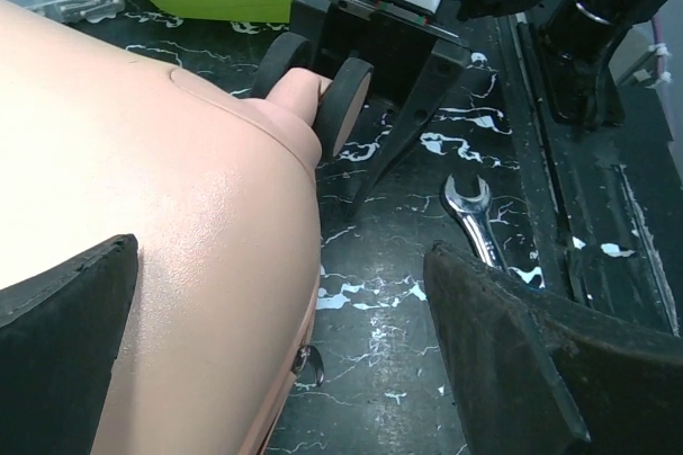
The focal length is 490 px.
Are you pointing at the black caster wheel located at x=289, y=50 closely enough that the miss is under 4.6 cm? Return a boolean.

true

Tell me whether the wrench is left or right of the end effector.

right

Does the TCP fall short of the black caster wheel located at x=289, y=50 after 6.4 cm along its heading? Return a boolean.

true

